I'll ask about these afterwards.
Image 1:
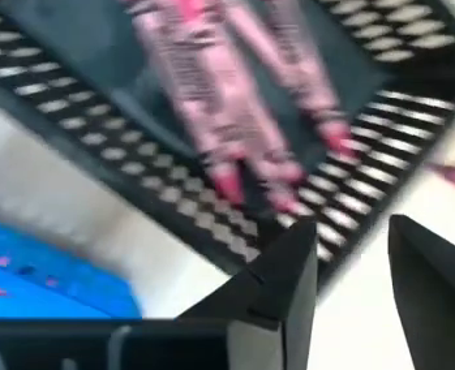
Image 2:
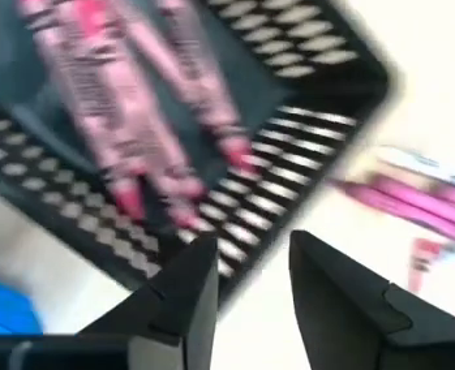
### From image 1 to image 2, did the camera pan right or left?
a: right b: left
a

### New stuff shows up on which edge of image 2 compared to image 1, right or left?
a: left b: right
b

